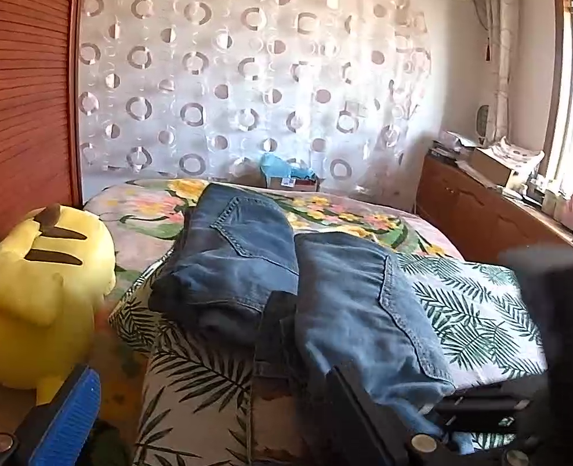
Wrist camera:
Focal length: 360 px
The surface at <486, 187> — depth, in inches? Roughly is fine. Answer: about 72 inches
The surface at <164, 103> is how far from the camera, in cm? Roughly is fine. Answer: about 195 centimetres
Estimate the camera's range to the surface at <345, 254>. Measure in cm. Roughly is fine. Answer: about 33 centimetres
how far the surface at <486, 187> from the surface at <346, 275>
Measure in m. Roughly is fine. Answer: about 1.91 metres
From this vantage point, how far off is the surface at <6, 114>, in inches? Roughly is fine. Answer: about 25 inches
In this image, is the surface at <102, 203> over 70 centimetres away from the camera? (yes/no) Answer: yes
